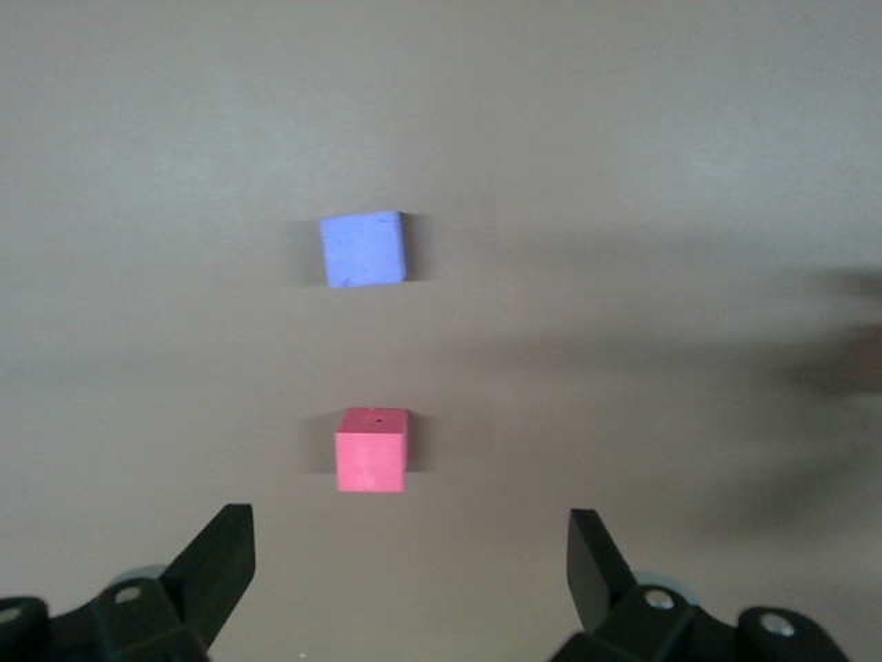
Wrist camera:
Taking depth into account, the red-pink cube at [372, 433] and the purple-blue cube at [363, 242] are seven inches apart.
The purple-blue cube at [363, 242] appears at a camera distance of seventeen inches.
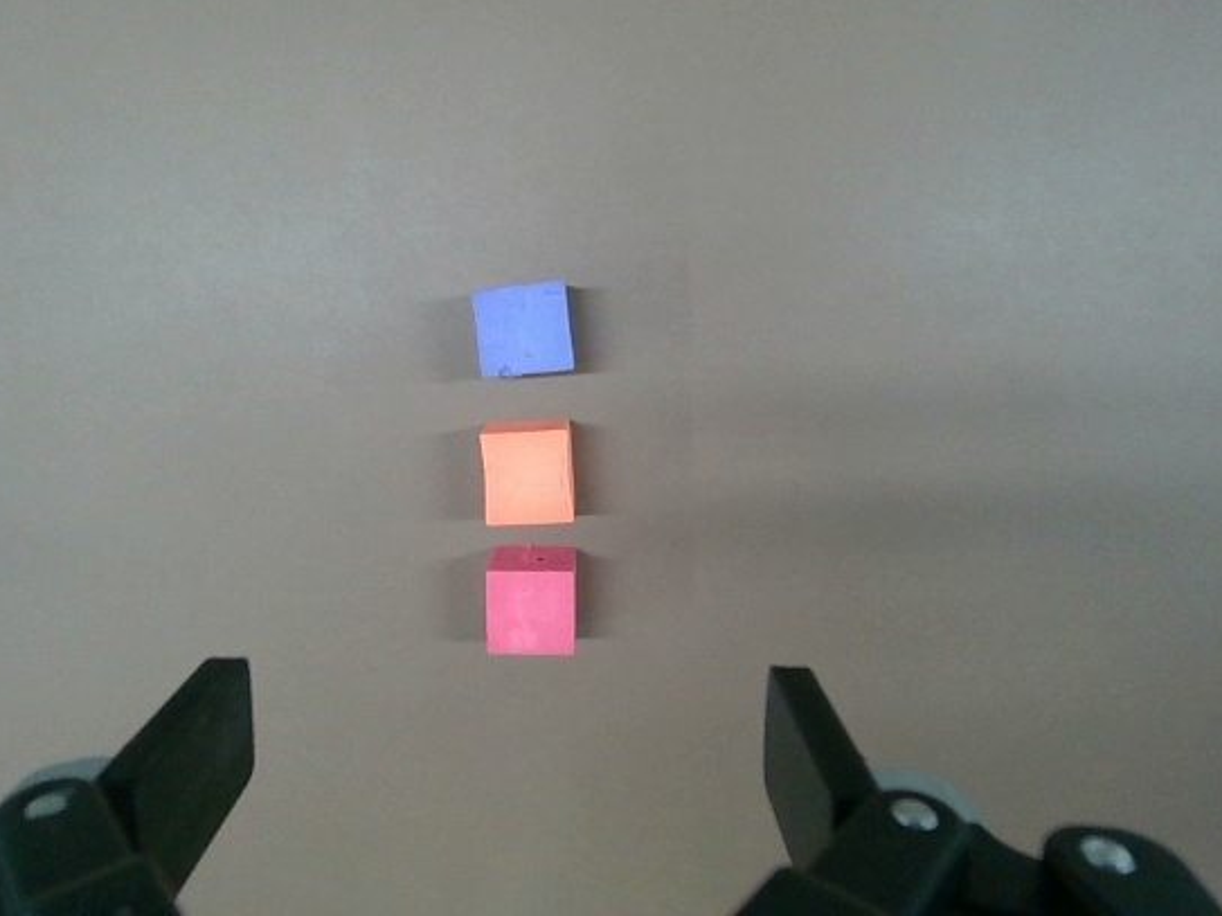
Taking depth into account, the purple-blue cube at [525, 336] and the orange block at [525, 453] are three inches apart.
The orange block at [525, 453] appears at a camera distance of twenty-three inches.
